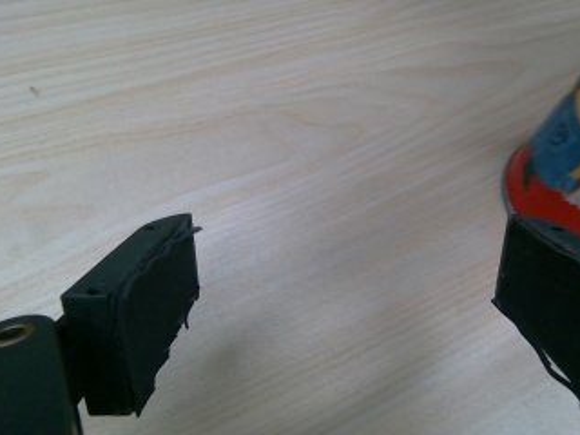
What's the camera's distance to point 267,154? 15.5 centimeters
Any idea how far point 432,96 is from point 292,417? 14.4 centimeters
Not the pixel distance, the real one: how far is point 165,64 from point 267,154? 6.9 centimeters
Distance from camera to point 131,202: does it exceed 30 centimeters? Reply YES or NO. NO
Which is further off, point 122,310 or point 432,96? Point 432,96
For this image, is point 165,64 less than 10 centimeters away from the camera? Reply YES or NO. NO
